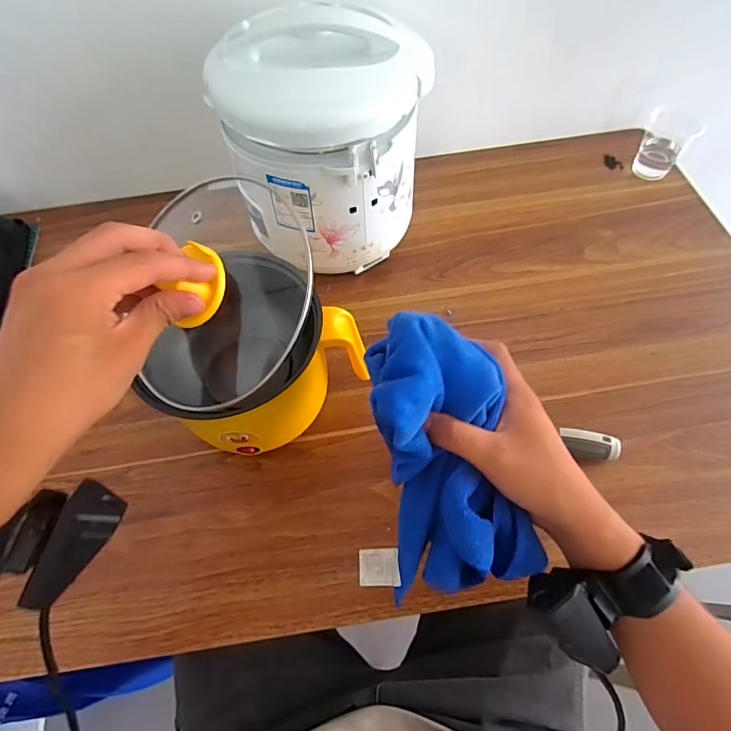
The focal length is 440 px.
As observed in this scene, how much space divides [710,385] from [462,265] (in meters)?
0.306

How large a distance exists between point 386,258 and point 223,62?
273 mm

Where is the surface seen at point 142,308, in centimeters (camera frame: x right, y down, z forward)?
(-12.7, -3.2, 25.3)

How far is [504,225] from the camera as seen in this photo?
617 millimetres

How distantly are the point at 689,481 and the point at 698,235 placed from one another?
0.360m

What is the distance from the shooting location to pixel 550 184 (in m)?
0.657

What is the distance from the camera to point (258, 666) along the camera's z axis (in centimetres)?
52.4

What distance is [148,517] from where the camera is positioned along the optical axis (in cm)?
43.9

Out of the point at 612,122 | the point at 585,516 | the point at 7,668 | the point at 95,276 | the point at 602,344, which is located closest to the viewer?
the point at 95,276

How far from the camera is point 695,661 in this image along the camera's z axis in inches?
11.33

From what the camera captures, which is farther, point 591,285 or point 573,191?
point 573,191

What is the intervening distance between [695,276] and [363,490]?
49.2cm

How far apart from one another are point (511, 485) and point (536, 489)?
0.015 metres

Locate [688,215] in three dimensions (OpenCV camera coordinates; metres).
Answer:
(0.446, -0.207, 0.614)

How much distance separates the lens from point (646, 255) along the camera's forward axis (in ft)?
1.891

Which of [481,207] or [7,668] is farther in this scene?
[481,207]

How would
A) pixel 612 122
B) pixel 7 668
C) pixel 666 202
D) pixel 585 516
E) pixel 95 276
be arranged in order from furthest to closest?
pixel 612 122
pixel 666 202
pixel 7 668
pixel 585 516
pixel 95 276

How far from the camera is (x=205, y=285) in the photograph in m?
0.281

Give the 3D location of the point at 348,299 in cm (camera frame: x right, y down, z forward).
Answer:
(-2.2, -8.3, 55.8)

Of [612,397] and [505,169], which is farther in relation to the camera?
[505,169]

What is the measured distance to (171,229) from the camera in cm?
62.6

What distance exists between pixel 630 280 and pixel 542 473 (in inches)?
15.32

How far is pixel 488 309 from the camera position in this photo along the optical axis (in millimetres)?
535
